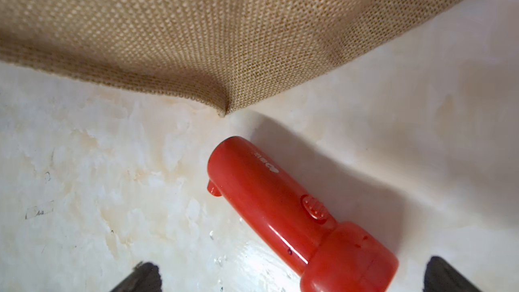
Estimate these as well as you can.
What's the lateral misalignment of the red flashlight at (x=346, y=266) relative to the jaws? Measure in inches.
right by 0.9 in
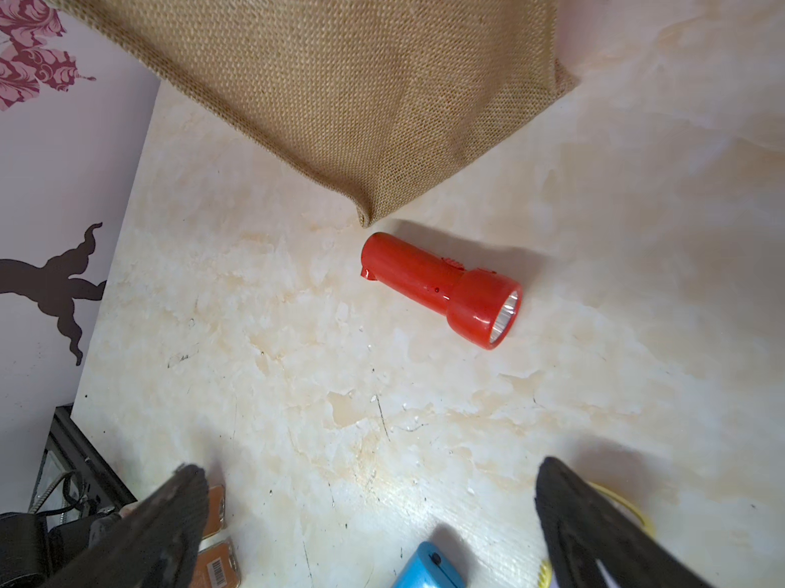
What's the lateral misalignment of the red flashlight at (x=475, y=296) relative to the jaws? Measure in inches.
right by 2.5 in
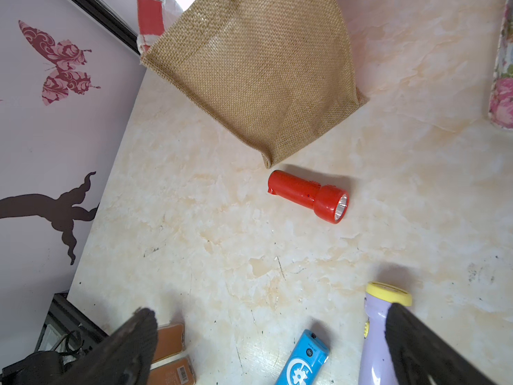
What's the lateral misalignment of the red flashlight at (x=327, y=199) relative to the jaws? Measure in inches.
right by 2.8 in
